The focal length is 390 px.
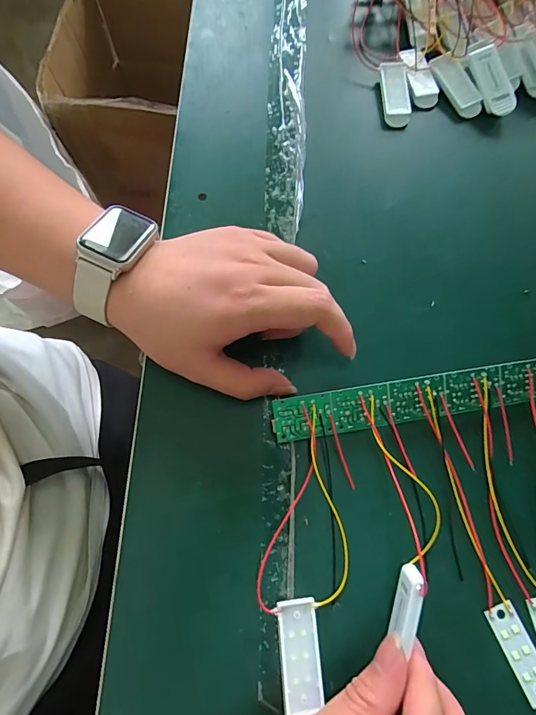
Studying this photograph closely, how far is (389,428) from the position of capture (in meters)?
0.236

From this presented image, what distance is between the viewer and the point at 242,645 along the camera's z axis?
0.206 m

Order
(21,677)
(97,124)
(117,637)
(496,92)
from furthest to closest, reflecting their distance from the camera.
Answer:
(97,124) → (496,92) → (21,677) → (117,637)

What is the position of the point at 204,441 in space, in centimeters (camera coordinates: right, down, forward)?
(-3.9, 5.2, 24.1)

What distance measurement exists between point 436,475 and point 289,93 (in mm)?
314

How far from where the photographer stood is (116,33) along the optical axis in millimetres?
707

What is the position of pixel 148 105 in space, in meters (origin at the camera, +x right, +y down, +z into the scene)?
(-0.165, -0.349, 0.538)

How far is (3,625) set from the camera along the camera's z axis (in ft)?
0.759

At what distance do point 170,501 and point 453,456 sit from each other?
17.2cm

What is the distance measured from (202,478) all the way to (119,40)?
85.3cm

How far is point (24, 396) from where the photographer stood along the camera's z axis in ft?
1.001

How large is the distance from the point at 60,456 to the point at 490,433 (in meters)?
0.295

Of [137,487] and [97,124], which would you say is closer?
[137,487]

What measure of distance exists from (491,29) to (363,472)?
0.373 meters

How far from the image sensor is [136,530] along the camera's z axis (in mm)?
223

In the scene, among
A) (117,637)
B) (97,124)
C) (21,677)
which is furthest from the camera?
(97,124)

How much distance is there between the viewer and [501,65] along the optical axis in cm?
30.4

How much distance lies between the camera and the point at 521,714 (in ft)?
0.647

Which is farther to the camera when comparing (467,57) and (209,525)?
(467,57)

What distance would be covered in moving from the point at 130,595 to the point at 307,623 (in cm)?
9.7

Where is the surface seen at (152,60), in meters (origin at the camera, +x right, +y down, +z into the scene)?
(-0.224, -0.576, 0.756)

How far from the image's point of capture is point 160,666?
0.202 metres

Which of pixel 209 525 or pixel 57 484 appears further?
pixel 57 484
